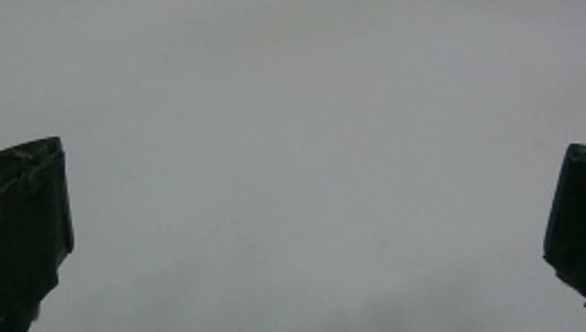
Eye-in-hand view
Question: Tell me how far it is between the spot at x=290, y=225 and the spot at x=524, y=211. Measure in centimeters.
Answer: 10 centimeters

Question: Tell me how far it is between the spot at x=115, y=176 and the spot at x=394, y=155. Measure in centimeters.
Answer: 13 centimeters

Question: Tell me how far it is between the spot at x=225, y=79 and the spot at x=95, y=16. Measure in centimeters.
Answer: 12 centimeters

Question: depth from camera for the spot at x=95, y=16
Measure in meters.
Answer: 0.32 meters

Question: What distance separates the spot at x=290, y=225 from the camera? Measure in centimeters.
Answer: 20 centimeters

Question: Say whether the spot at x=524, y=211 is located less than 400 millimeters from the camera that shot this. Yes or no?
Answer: yes

